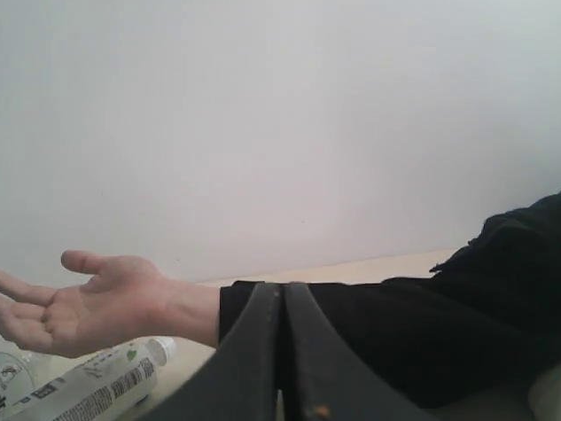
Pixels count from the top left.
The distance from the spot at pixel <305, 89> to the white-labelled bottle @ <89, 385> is 0.465 meters.
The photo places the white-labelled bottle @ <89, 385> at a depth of 0.418 meters.
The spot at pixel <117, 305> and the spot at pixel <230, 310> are 0.091 meters apart.
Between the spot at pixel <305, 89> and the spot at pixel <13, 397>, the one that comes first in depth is the spot at pixel <13, 397>.
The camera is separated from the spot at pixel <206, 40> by 0.609 meters.
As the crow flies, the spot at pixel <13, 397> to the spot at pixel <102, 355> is 0.096 meters.
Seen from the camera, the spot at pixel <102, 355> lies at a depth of 0.456 meters.
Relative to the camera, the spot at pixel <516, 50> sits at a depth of 0.659 meters.
